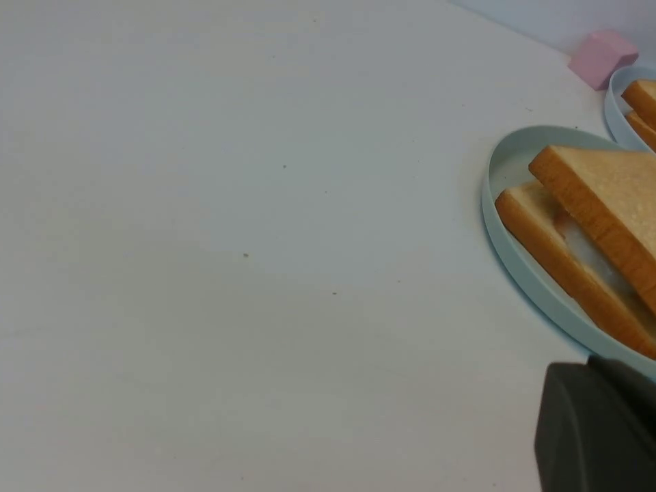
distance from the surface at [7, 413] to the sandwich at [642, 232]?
That's roughly 27.4 centimeters.
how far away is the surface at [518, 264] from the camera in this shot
Somewhere near 30.4 centimeters.
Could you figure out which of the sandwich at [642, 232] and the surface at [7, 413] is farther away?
Probably the sandwich at [642, 232].
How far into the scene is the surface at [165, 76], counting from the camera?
Estimated at 32.2 centimeters.
